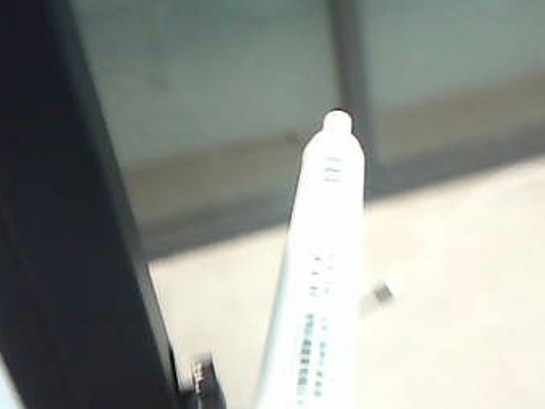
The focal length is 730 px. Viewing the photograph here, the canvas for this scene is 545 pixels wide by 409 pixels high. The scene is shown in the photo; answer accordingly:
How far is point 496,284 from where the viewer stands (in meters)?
1.587

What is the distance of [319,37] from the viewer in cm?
164.2

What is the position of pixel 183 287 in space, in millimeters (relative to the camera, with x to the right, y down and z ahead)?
(-203, 191, 1733)

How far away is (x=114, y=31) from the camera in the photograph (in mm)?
1568

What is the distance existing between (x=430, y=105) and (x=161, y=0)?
68.9 centimetres

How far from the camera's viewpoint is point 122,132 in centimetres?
169.4

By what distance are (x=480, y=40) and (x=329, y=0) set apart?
0.398 meters

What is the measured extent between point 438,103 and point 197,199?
641mm

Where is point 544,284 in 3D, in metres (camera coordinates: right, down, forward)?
(0.599, 0.179, 1.567)

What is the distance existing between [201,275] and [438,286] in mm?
558

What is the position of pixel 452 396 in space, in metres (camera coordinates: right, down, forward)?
(0.343, 0.366, 1.379)

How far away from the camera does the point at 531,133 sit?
189.0cm

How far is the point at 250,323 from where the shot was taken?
158.0 cm

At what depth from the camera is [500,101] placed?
1810mm

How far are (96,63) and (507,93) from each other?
991 millimetres

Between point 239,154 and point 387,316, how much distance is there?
52.9 centimetres

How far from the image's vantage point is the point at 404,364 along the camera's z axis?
1431mm

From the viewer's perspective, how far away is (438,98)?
177.1 cm
